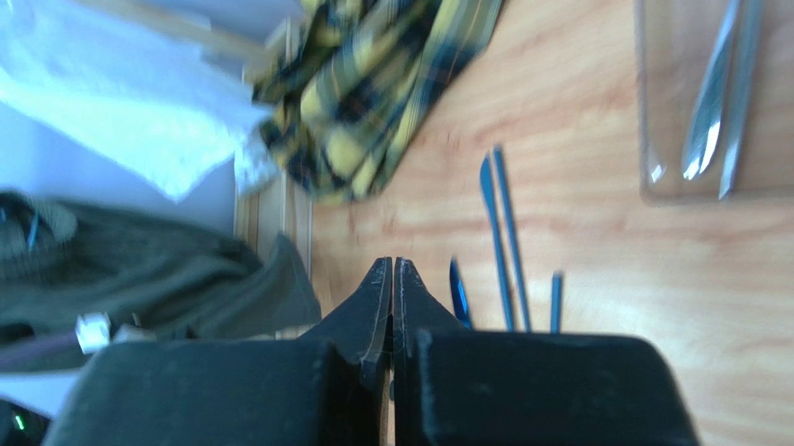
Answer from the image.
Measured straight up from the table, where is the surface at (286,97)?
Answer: 7.9 cm
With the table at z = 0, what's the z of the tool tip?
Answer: 23.8 cm
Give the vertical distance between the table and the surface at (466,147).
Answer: 0.0 cm
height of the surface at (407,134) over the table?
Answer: 1.7 cm
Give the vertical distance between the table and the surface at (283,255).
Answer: 7.1 cm
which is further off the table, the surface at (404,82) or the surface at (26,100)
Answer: The surface at (26,100)
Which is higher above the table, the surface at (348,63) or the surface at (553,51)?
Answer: The surface at (348,63)
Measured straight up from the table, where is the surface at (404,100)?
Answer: 2.3 cm
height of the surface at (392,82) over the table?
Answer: 3.4 cm
